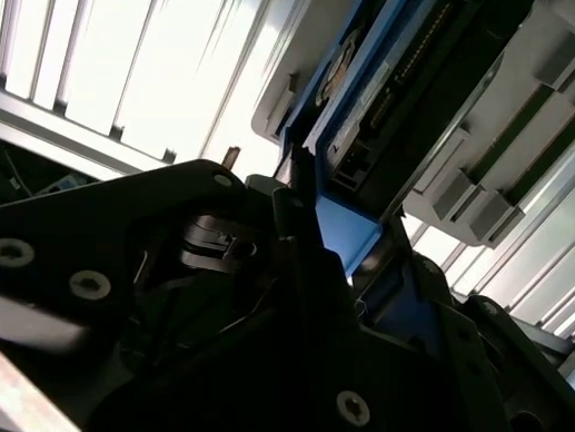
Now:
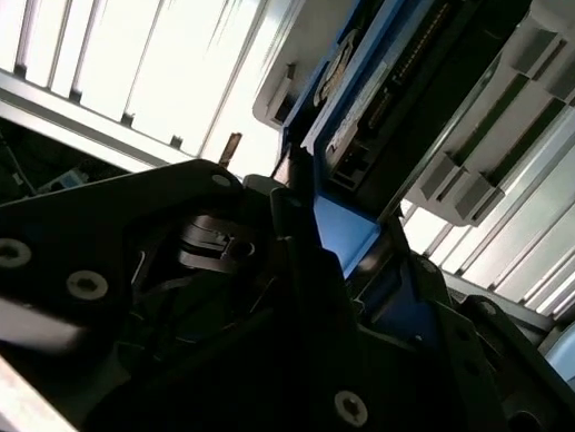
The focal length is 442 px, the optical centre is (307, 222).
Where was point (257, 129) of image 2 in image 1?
[256, 144]
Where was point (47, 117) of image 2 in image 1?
[30, 131]
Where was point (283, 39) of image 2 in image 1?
[285, 45]
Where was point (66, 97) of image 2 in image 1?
[49, 109]
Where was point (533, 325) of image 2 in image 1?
[550, 348]
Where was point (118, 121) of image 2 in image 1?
[106, 135]
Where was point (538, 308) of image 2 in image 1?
[556, 331]
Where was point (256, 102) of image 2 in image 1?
[255, 114]
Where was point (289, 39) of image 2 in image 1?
[292, 46]
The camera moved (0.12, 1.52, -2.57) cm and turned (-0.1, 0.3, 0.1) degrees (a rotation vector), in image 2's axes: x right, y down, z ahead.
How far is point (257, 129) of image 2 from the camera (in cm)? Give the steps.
Same point in image 1: (256, 144)
Lens distortion: small
Corrected for the turn = (256, 144) rotated by (0.1, -0.3, -0.1) degrees = (254, 143)
Parallax in y = 143 - 129 = 14 px
Pixels from centre = 143 - 222 = -79 px
Depth = (focal length * move down - pixels from centre * move ahead) / parallax = (442 * 1.52 - (-79) * (-2.57)) / 14 = (671.84 - 203.03) / 14 = 468.81 / 14 = 33.5 cm
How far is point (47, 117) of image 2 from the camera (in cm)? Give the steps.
Same point in image 1: (30, 131)
Lens distortion: small
Corrected for the turn = (30, 131) rotated by (0.1, -0.3, -0.1) degrees = (27, 130)
Parallax in x = 27 - 47 = -20 px
Pixels from centre = 27 - 307 = -280 px
Depth = (focal length * move right - pixels from centre * move ahead) / parallax = (442 * 0.12 - (-280) * (-2.57)) / (-20) = (53.04 - 719.6) / (-20) = -666.56 / (-20) = 33.3 cm
